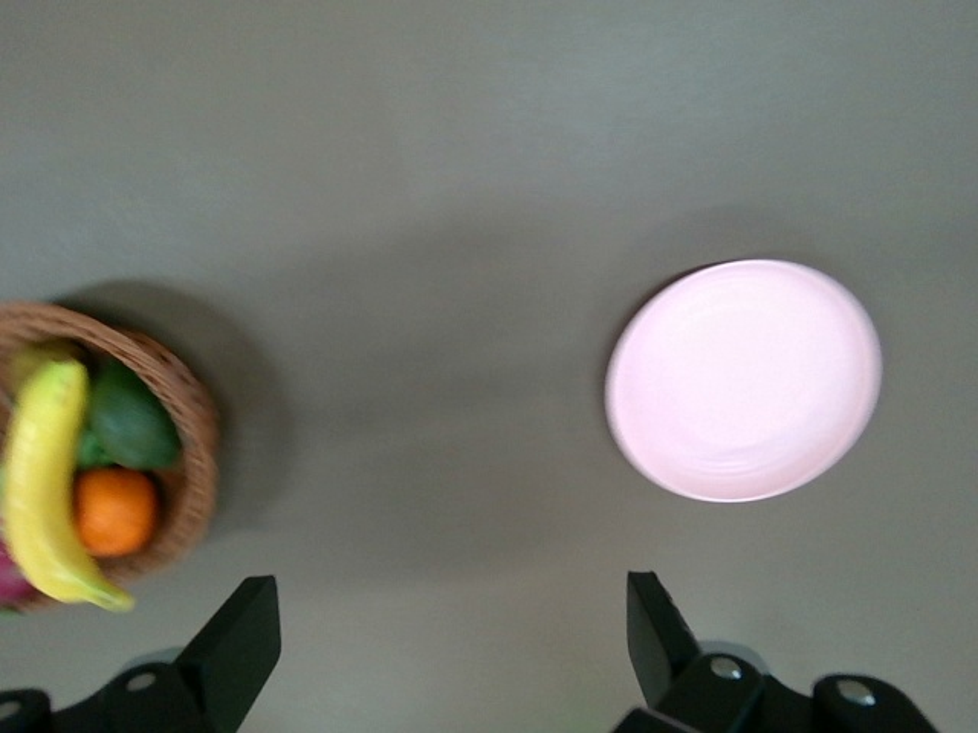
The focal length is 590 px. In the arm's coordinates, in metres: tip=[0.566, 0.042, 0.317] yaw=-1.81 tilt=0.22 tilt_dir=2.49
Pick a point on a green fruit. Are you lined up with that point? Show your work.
Green fruit: pixel (133, 428)
Spot straight below the gripper: (511, 316)
Error right in the picture ≈ -0.280 m
Error up in the picture ≈ -0.069 m
Picture right, in the arm's axes = (cos(yaw), sin(yaw)) = (cos(-1.81), sin(-1.81)) = (-0.237, -0.972)
Picture up, in the arm's axes = (-sin(yaw), cos(yaw)) = (0.972, -0.237)
Move = error right × picture right + error up × picture up = -0.280 × (-0.237, -0.972) + (-0.069) × (0.972, -0.237) = (-0.001, 0.289) m
Goal = tip + move = (0.566, 0.042) + (-0.001, 0.289) = (0.565, 0.331) m
Length of the move = √((-0.001)² + 0.289²) = 0.289 m
Lined up (within 0.02 m)? 0.289 ≥ 0.02, so no
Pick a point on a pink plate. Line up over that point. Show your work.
Pink plate: pixel (744, 373)
Spot straight below the gripper: (511, 316)
Error right in the picture ≈ 0.184 m
Error up in the picture ≈ -0.044 m
Picture right, in the arm's axes = (cos(yaw), sin(yaw)) = (cos(-1.81), sin(-1.81)) = (-0.237, -0.972)
Picture up, in the arm's axes = (-sin(yaw), cos(yaw)) = (0.972, -0.237)
Move = error right × picture right + error up × picture up = 0.184 × (-0.237, -0.972) + (-0.044) × (0.972, -0.237) = (-0.086, -0.168) m
Goal = tip + move = (0.566, 0.042) + (-0.086, -0.168) = (0.480, -0.126) m
Length of the move = √((-0.086)² + (-0.168)²) = 0.189 m
Lined up to begin with (within 0.02 m)? 0.189 ≥ 0.02, so no
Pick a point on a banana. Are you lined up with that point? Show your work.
Banana: pixel (52, 558)
Spot straight below the gripper: (511, 316)
Error right in the picture ≈ -0.333 m
Error up in the picture ≈ -0.157 m
Picture right, in the arm's axes = (cos(yaw), sin(yaw)) = (cos(-1.81), sin(-1.81)) = (-0.237, -0.972)
Picture up, in the arm's axes = (-sin(yaw), cos(yaw)) = (0.972, -0.237)
Move = error right × picture right + error up × picture up = -0.333 × (-0.237, -0.972) + (-0.157) × (0.972, -0.237) = (-0.074, 0.361) m
Goal = tip + move = (0.566, 0.042) + (-0.074, 0.361) = (0.492, 0.403) m
Length of the move = √((-0.074)² + 0.361²) = 0.369 m
Lined up (within 0.02 m)? 0.369 ≥ 0.02, so no
